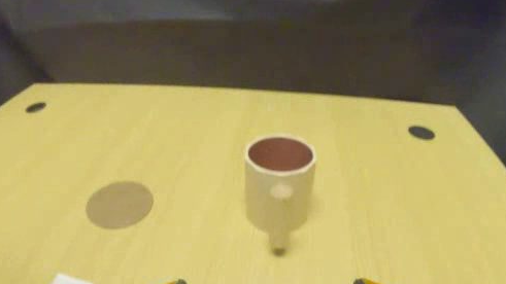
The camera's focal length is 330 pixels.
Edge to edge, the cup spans 67 millimeters.
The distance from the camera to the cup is 388 millimeters.
